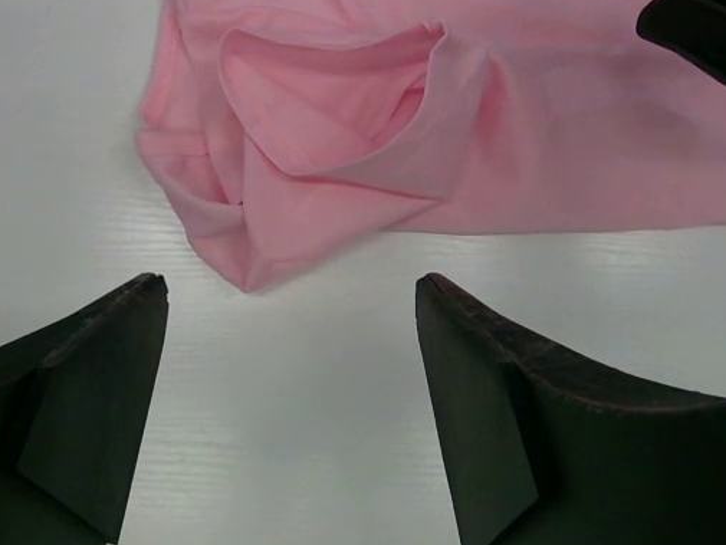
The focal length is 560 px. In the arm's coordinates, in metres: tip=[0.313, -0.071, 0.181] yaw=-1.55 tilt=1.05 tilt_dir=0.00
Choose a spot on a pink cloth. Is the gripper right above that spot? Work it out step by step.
Pink cloth: at (390, 53)
Where the gripper would land: (293, 297)
Error right in the picture: about 0.051 m
Error up in the picture: about 0.125 m
Picture right, in the arm's axes = (cos(yaw), sin(yaw)) = (cos(-1.55), sin(-1.55)) = (0.021, -1.000)
Picture up, in the arm's axes = (-sin(yaw), cos(yaw)) = (1.000, 0.021)
Move = error right * picture right + error up * picture up = 0.051 * (0.021, -1.000) + 0.125 * (1.000, 0.021) = (0.126, -0.048) m
Target = tip + move = (0.313, -0.071) + (0.126, -0.048) = (0.439, -0.119) m
Length of the move = sqrt(0.126^2 + (-0.048)^2) = 0.135 m
Lined up (within 0.02 m)? 0.135 >= 0.02, so no
